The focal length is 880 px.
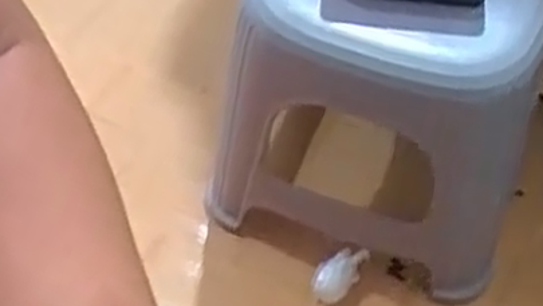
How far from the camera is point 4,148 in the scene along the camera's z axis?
295 mm

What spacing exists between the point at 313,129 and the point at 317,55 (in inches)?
3.47

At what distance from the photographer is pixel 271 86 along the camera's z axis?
0.865 m

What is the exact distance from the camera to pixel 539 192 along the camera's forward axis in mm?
1022

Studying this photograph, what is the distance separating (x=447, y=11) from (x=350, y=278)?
1.040ft

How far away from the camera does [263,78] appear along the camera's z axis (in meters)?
0.866

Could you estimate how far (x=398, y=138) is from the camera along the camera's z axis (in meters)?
0.791

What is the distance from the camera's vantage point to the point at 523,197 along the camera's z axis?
102.4 cm

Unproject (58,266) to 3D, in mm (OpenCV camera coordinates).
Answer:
(-68, 36, 292)

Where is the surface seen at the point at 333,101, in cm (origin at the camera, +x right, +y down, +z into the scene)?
(5.6, -4.7, 80.7)

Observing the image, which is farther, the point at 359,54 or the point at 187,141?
the point at 187,141

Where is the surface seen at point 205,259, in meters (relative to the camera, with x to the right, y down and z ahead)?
(-0.070, 0.114, 0.966)

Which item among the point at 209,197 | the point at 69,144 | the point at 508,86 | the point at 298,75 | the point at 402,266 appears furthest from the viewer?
the point at 209,197

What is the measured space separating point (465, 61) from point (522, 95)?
5.5 cm

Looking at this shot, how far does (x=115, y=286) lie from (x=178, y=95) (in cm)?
84.3

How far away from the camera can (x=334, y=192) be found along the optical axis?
34.90 inches

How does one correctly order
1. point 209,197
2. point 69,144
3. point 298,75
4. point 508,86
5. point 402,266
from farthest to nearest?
point 209,197
point 402,266
point 298,75
point 508,86
point 69,144

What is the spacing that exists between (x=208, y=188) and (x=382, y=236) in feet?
0.770

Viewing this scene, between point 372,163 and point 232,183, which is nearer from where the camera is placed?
point 372,163

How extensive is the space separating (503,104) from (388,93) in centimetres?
9.9

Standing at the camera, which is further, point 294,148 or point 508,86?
point 294,148

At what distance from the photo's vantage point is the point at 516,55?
72.7 centimetres

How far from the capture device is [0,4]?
1.028 feet
